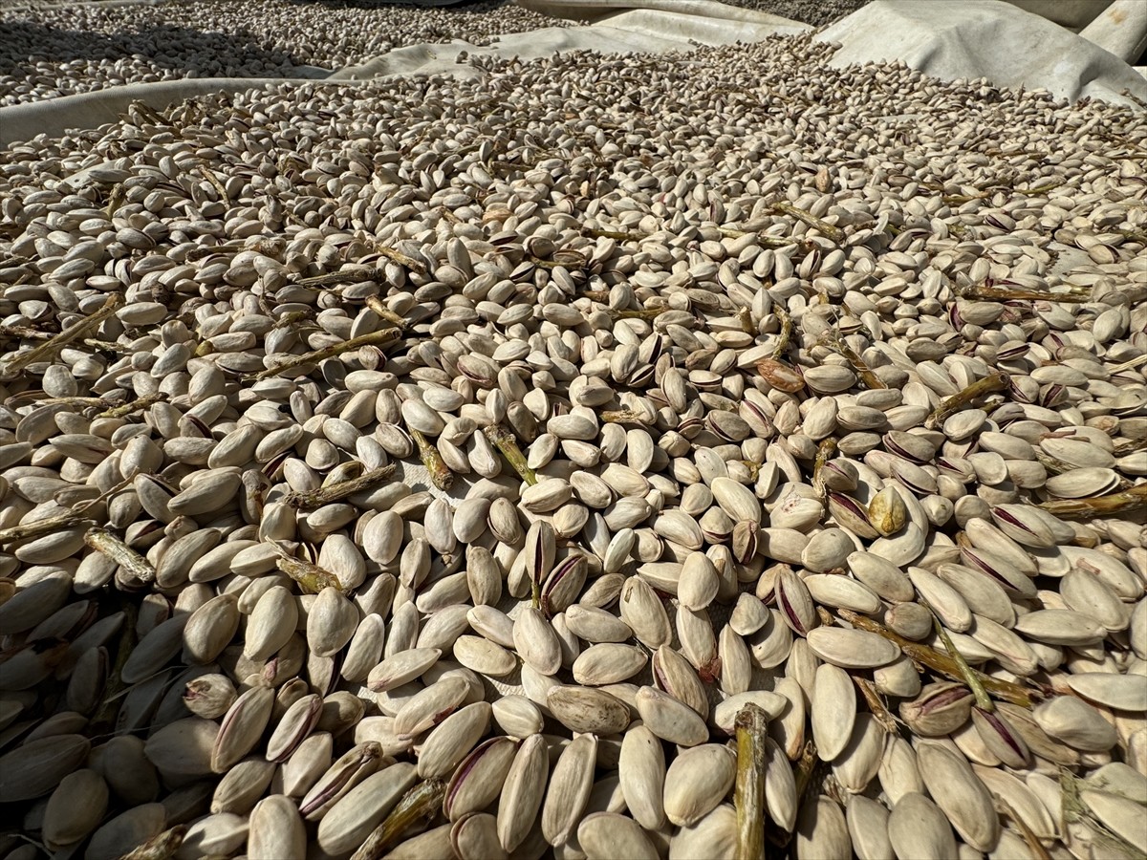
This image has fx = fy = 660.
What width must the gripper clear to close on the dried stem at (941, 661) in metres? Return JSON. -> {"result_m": 0.004}
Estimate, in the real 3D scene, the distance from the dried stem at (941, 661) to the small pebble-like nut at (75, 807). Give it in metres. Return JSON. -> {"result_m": 0.191}
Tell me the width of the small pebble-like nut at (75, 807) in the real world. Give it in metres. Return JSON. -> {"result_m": 0.011}
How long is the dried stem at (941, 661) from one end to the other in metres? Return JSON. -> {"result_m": 0.051}
